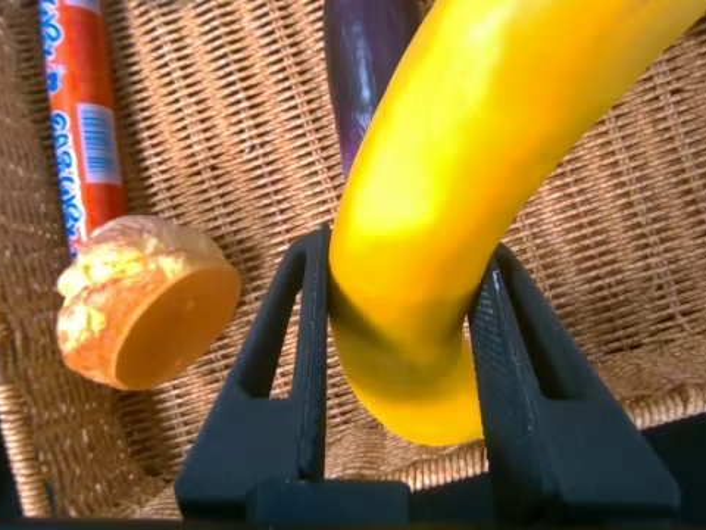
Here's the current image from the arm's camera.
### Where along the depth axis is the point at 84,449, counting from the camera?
22.7cm

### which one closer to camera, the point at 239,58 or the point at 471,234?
the point at 471,234

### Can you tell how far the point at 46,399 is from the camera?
21.5cm

